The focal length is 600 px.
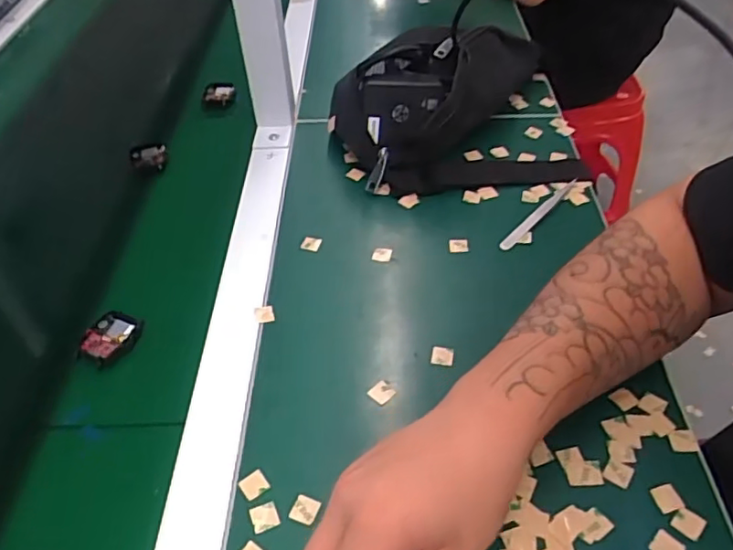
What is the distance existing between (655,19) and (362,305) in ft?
3.30

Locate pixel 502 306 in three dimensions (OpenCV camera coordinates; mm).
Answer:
(110, 26, 484)

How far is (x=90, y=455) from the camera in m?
0.40

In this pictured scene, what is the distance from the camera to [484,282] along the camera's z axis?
1.656 ft

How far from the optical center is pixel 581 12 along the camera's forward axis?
3.317 ft

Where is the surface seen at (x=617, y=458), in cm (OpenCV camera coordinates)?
(16.3, 11.9, 38.7)

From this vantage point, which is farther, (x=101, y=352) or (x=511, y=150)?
(x=511, y=150)

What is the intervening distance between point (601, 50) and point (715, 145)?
0.93m

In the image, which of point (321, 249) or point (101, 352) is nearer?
point (101, 352)

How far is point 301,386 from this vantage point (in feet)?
1.42

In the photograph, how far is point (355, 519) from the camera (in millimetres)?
274

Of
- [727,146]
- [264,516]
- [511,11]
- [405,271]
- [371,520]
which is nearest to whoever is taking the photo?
[371,520]

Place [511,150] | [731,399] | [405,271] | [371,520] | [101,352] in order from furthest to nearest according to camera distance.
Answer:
[731,399] > [511,150] > [405,271] > [101,352] > [371,520]

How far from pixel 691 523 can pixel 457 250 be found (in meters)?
0.27

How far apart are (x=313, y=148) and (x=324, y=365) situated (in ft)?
1.07

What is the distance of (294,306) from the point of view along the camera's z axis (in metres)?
0.48

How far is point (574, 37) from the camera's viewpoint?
1060 millimetres

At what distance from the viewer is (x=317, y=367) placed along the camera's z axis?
17.38 inches

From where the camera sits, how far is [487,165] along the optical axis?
608 mm

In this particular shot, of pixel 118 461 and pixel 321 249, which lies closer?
pixel 118 461

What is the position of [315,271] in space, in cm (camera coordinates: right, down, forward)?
(-4.4, -0.3, 51.5)

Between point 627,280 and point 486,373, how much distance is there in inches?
4.55

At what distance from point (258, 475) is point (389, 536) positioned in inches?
5.46
